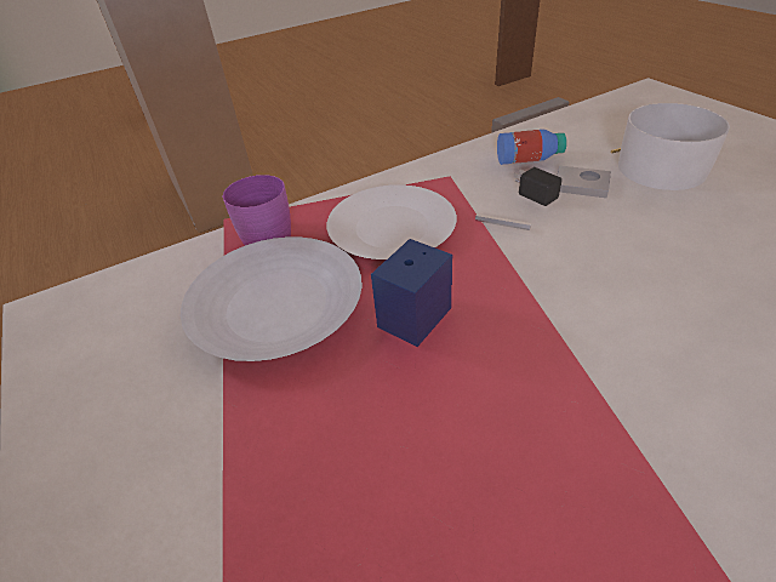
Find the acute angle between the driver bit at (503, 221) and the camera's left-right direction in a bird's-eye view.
23°
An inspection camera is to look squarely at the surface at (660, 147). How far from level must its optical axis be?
0°
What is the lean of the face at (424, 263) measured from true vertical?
90°
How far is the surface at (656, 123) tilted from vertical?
1°
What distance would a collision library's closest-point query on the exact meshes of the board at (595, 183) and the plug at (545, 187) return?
1.0 centimeters
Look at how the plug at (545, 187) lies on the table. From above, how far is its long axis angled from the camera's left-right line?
49°
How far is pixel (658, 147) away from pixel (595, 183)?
8.6 centimeters
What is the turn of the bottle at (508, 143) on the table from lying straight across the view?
4°
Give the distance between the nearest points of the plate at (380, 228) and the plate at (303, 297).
1.2 centimeters
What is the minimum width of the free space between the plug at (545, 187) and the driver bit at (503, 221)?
5.4 centimeters
